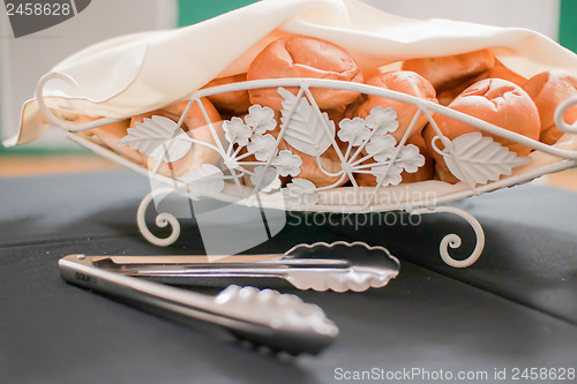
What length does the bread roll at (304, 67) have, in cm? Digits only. 8.0
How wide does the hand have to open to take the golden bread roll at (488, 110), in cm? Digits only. 7.7
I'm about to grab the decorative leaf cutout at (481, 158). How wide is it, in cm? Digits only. 3.3
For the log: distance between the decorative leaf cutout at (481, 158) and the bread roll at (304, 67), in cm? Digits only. 13.7
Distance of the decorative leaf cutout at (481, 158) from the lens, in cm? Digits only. 54.5
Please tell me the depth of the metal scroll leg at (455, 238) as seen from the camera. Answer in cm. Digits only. 56.2
